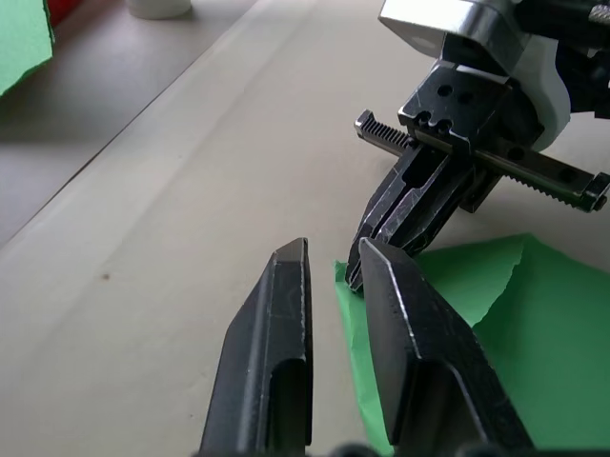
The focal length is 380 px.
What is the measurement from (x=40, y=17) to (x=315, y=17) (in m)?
0.219

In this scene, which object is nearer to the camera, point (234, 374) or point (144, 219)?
point (234, 374)

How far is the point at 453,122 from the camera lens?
14.9cm

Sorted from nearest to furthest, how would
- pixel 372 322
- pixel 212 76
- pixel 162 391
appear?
pixel 372 322 → pixel 162 391 → pixel 212 76

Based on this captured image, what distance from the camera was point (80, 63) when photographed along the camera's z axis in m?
0.283

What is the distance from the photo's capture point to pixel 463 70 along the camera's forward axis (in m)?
0.154

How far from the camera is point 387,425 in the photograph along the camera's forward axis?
0.070 metres

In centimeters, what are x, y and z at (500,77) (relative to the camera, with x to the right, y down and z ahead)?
(7.7, -5.9, 14.5)

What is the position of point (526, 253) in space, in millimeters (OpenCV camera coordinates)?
(108, 13, 181)

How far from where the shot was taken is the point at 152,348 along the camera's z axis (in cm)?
16.1

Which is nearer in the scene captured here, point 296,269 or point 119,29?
point 296,269

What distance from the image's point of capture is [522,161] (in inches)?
5.65

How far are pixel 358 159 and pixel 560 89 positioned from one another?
0.108 metres

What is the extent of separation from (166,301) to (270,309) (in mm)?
125

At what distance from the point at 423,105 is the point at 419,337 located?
12.2 cm

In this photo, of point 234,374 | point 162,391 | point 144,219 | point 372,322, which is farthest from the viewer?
point 144,219

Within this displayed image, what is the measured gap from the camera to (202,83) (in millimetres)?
281

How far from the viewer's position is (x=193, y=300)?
0.176m

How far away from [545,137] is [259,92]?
7.40 inches

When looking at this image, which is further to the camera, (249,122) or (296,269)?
(249,122)

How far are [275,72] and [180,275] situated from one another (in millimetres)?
183

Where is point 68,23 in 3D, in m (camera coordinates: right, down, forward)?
(-0.202, -0.175, 0.316)

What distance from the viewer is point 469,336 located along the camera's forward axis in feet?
0.209
